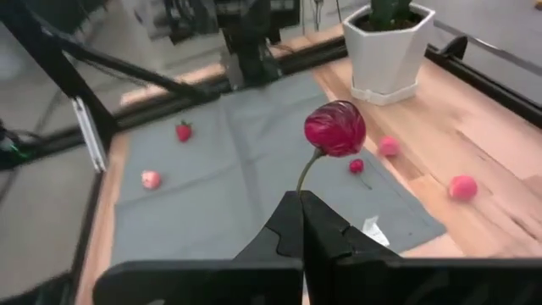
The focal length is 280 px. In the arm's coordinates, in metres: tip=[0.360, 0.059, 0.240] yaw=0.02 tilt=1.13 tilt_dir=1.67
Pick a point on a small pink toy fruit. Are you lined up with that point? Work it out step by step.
Small pink toy fruit: pixel (461, 189)
Going straight down, the gripper lands: below the image
Gap right in the image: about 0.200 m
Gap up in the image: about 0.153 m
Image right, in the arm's axes = (cos(yaw), sin(yaw)) = (cos(0.02), sin(0.02)) = (1.000, 0.020)
Image up, in the arm's axes = (-sin(yaw), cos(yaw)) = (-0.020, 1.000)
Move = gap right * image right + gap up * image up = 0.200 * (1.000, 0.020) + 0.153 * (-0.020, 1.000) = (0.197, 0.157) m
Target = tip + move = (0.360, 0.059) + (0.197, 0.157) = (0.557, 0.216) m
Length of the move = sqrt(0.197^2 + 0.157^2) = 0.252 m
Lined up (within 0.02 m)? 0.252 >= 0.02, so no
